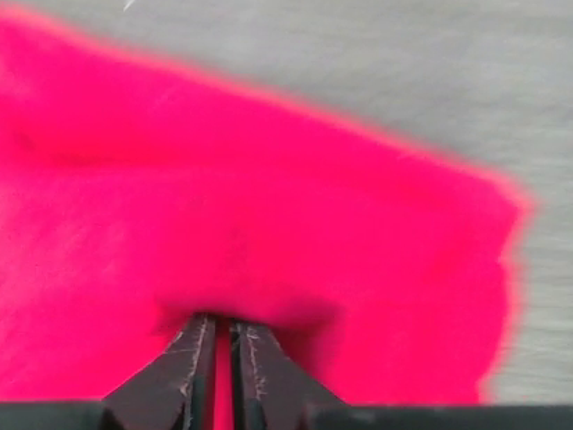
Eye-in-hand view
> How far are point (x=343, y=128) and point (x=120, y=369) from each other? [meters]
0.090
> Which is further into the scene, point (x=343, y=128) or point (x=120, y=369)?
point (x=343, y=128)
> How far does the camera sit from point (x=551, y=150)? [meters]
0.183
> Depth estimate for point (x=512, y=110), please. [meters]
0.184
